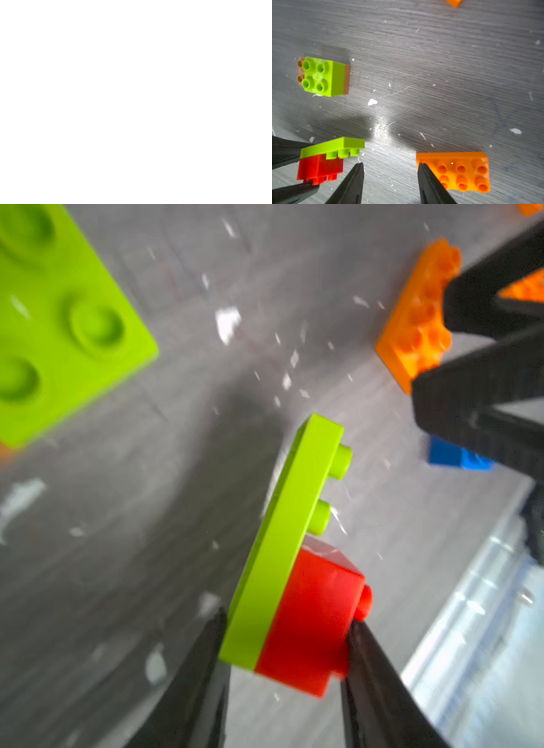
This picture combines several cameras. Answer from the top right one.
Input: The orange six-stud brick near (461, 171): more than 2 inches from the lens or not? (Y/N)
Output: Y
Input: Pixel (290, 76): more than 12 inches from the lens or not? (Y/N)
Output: N
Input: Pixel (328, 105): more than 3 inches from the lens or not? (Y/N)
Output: Y
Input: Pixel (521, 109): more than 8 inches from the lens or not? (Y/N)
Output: N
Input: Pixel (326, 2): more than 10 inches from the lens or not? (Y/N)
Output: N
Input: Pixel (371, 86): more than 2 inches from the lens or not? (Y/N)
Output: Y
